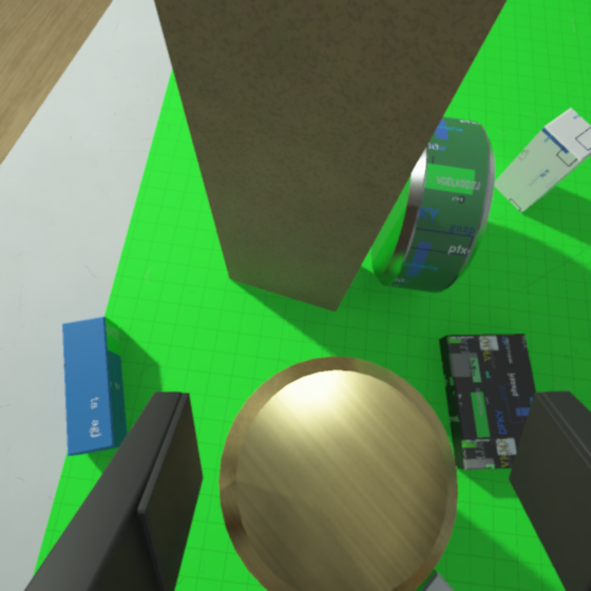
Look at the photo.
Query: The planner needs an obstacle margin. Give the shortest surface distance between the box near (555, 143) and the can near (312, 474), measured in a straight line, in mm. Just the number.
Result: 171
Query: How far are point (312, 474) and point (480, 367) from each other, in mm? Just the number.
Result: 162
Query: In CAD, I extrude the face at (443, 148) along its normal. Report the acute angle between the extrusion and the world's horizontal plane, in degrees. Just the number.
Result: 86
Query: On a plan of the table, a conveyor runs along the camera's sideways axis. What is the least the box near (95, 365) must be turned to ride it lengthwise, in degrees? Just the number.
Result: 79
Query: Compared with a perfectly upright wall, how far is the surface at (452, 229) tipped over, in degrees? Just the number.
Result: 46
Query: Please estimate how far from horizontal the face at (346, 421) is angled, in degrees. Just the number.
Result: 0
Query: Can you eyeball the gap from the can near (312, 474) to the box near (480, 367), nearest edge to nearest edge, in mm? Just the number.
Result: 53
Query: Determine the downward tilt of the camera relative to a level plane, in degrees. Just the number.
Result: 72
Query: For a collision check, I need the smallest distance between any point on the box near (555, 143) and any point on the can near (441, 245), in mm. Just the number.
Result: 42
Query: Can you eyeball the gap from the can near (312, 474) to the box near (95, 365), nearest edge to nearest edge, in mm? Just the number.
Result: 60
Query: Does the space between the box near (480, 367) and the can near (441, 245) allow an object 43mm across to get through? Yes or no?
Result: no
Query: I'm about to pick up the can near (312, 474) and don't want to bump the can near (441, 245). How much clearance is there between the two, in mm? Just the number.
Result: 61
